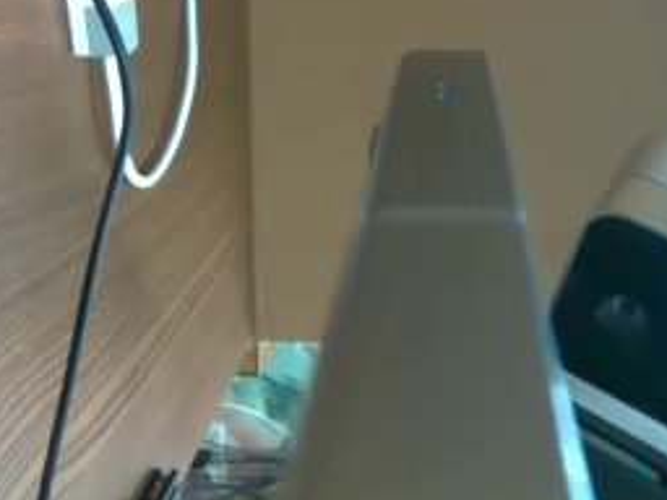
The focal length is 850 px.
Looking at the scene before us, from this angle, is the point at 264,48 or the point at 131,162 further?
the point at 264,48

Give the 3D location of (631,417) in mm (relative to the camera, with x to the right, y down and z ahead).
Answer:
(55, 31, 151)

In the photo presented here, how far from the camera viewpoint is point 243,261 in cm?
97.6

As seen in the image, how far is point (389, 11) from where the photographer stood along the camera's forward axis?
90.1cm

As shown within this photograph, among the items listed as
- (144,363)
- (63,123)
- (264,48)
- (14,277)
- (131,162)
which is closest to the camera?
(14,277)

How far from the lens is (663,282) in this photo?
0.13 meters

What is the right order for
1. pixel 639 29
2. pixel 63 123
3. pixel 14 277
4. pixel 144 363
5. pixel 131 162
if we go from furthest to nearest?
pixel 639 29 → pixel 144 363 → pixel 131 162 → pixel 63 123 → pixel 14 277

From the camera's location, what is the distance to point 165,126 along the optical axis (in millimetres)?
679

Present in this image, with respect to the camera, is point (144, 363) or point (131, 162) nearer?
point (131, 162)

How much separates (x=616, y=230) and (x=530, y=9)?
809 millimetres

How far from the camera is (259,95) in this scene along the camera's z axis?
957 mm

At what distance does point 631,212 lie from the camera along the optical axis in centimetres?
12.7

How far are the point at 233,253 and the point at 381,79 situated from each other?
24.9cm

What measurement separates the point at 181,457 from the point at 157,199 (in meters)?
0.24

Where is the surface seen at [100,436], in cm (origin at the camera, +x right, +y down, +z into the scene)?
(-15.0, 12.2, 57.8)

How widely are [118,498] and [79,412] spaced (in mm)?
107

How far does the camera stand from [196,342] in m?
0.80

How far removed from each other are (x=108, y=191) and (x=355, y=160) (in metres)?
0.45

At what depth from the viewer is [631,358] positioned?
14.4 centimetres

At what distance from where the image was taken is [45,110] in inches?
18.80

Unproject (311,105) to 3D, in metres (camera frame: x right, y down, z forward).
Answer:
(-0.022, -0.161, 0.951)

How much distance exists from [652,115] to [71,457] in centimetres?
69.1
